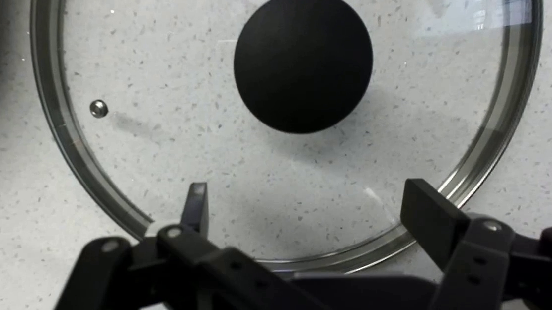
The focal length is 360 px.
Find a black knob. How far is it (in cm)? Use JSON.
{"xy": [303, 54], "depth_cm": 14.8}
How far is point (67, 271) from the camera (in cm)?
24.8
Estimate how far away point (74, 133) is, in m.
0.221
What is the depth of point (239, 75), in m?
0.151
